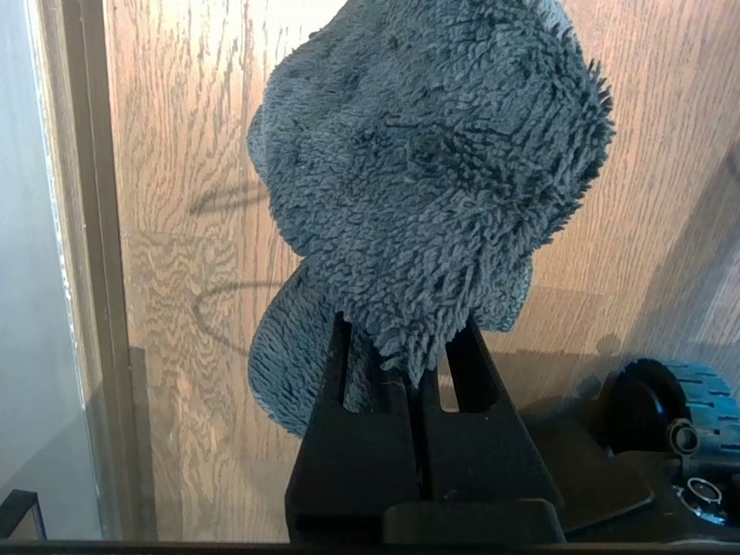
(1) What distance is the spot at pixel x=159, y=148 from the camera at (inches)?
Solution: about 17.8 in
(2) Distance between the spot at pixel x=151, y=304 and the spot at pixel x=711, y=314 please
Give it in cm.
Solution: about 59.6 cm
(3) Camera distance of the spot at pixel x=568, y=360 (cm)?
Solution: about 57.1 cm
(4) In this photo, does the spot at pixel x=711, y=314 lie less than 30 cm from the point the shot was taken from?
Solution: nope
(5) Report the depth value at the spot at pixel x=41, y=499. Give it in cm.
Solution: about 44.3 cm
